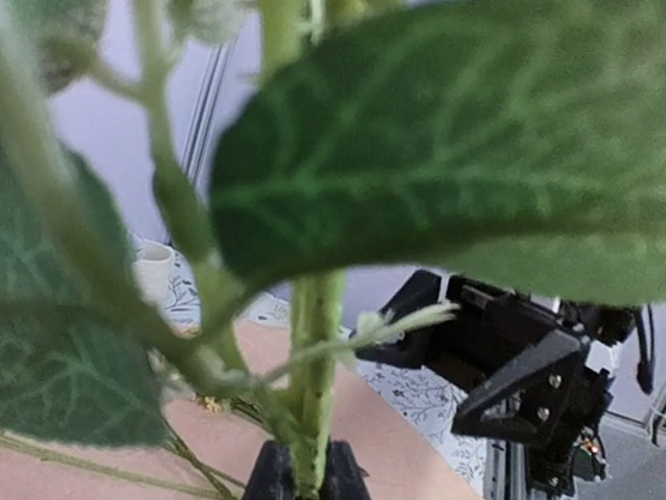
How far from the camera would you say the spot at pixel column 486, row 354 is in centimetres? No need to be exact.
29
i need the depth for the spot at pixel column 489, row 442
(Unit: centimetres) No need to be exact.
60
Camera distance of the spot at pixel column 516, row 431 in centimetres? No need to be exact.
23
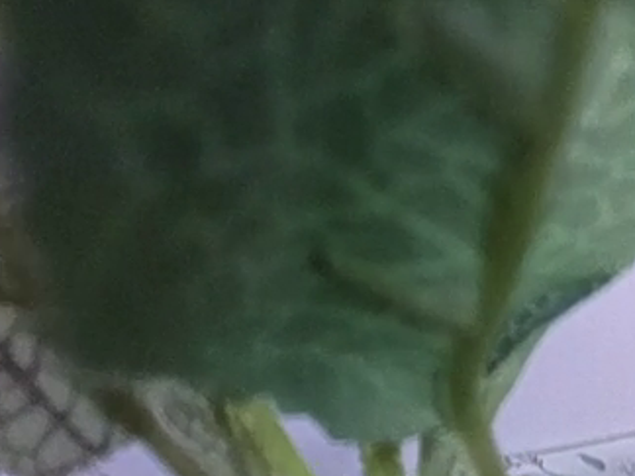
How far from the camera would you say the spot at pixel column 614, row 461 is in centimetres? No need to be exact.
53
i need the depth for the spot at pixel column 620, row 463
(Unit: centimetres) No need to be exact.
53
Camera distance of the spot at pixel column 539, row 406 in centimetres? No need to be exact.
52
